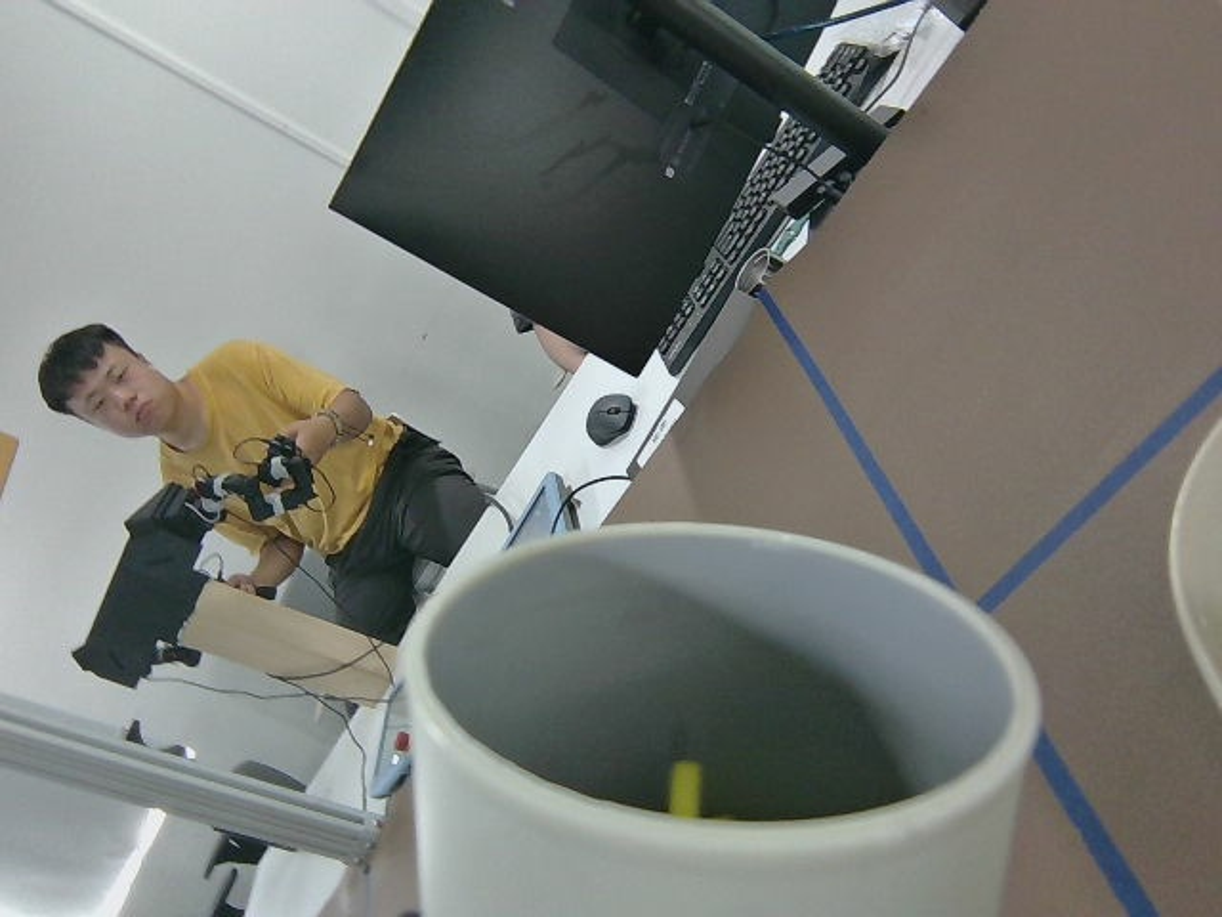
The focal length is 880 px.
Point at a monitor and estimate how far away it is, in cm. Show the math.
Pixel: (558, 151)
Edges: (402, 65), (714, 233)
Size in pixels = √((714 - 402)² + (233 - 65)²) = 354 px
Real size ≈ 31.0 cm
Depth = focal length × real size / size in pixels = 880 × 31.0 / 354 = 77.1 cm
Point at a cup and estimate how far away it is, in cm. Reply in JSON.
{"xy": [791, 688], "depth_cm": 16.1}
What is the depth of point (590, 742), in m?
0.166
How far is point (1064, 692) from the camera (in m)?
0.356
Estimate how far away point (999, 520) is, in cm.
42.4
